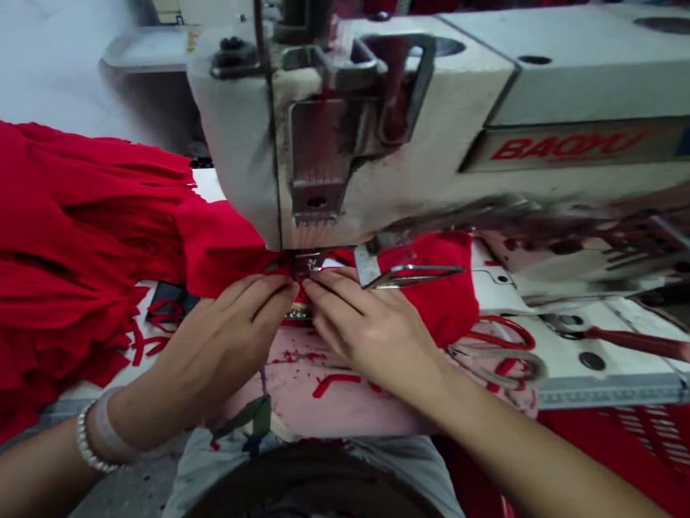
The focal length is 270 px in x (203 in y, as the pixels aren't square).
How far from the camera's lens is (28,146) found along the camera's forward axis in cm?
20.2

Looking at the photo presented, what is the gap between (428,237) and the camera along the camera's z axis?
0.299m

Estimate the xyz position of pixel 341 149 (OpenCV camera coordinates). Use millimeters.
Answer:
(-1, -46, 85)

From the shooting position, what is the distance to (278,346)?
29.8cm

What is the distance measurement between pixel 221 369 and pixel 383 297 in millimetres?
133

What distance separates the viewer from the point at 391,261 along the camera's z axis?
271 mm

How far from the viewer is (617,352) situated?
0.400 m

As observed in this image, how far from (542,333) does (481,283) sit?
0.554ft

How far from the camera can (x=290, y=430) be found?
10.52 inches

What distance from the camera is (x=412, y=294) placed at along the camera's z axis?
0.851ft

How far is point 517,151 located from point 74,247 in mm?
384

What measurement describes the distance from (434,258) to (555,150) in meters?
0.184

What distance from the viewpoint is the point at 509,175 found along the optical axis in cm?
11.6

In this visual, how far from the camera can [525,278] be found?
0.303 meters

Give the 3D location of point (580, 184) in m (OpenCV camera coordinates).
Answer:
(0.089, -0.039, 0.129)

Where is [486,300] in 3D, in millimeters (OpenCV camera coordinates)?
(122, 49, 282)

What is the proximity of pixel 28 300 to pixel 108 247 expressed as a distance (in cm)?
10.8
